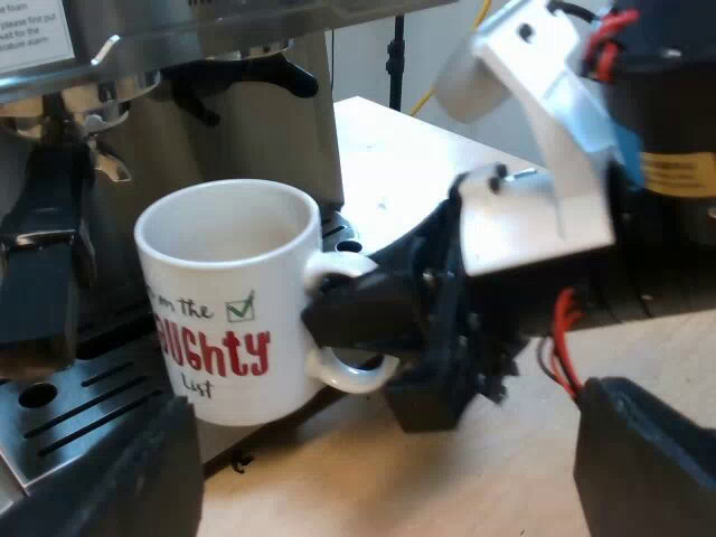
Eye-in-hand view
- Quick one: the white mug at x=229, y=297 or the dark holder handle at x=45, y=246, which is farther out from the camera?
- The white mug.
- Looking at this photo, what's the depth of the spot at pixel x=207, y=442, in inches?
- About 14.0 in.
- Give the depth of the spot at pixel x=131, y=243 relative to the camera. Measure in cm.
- 40.5 cm, roughly.
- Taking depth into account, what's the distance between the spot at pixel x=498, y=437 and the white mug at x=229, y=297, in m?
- Around 0.211 m, point to point.
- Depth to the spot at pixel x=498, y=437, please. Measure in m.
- 0.415 m.
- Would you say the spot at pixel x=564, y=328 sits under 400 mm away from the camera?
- yes
